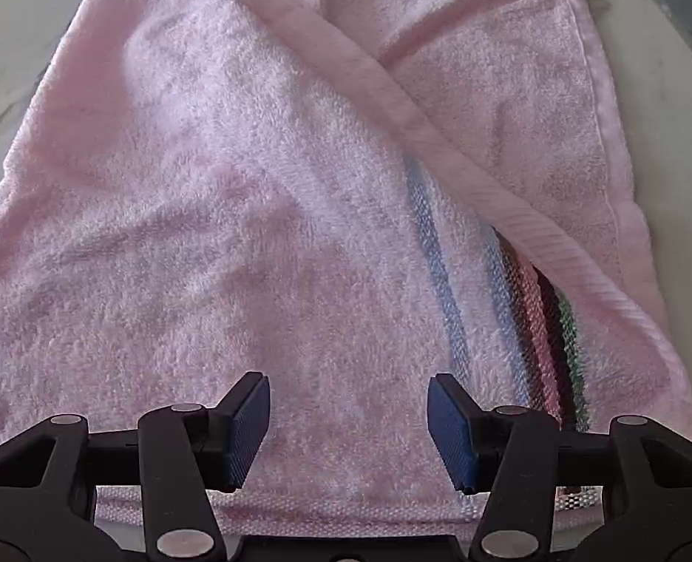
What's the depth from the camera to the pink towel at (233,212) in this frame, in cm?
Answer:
23.9 cm
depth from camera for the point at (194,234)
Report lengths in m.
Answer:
0.237 m
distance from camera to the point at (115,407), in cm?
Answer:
20.7 cm
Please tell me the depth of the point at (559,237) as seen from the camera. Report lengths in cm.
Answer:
20.7 cm
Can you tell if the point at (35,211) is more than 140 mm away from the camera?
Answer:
yes
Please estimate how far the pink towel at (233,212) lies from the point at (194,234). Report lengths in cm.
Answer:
2.0 cm
